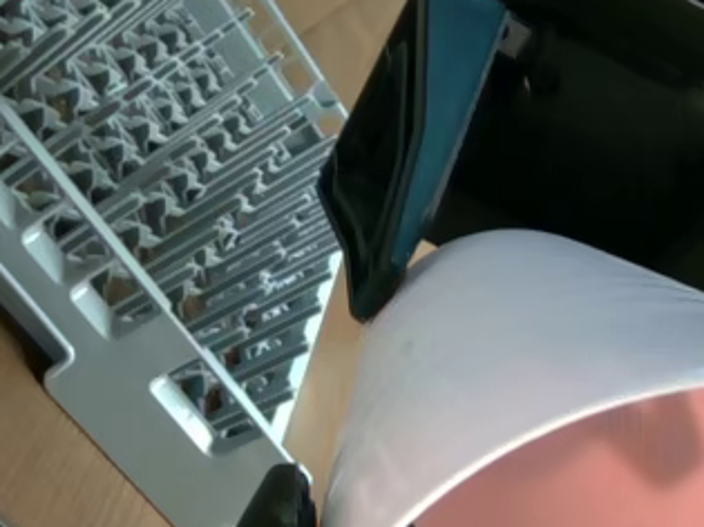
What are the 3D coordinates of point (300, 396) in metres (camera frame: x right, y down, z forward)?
(-0.048, 0.122, 0.672)

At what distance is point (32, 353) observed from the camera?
1.406 feet

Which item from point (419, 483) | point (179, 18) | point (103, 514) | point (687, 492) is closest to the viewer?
point (419, 483)

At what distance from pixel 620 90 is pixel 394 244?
0.075 metres

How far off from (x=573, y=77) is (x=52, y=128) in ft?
1.408

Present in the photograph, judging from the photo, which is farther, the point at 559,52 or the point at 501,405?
the point at 559,52

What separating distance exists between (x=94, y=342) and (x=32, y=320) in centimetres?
3.9

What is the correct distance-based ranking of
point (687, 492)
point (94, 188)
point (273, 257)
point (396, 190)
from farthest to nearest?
point (273, 257) > point (94, 188) > point (396, 190) > point (687, 492)

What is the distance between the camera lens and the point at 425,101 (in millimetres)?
145

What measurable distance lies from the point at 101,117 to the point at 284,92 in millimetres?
306

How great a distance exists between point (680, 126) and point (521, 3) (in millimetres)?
47

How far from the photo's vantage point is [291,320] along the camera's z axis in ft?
2.040

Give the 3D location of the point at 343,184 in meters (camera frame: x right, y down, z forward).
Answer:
(-0.002, -0.019, 0.173)

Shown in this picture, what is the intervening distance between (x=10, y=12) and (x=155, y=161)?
15.4 cm

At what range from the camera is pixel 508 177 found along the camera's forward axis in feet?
0.618

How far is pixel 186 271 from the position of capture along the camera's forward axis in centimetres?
56.0

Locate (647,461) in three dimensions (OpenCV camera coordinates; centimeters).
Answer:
(4.6, 3.1, 11.5)

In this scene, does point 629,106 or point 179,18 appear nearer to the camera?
point 629,106

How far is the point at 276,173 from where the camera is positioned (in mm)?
731

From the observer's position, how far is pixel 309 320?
0.644 m

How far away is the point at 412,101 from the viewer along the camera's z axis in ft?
0.487

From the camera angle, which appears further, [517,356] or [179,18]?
[179,18]

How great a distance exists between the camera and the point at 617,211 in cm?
18.7
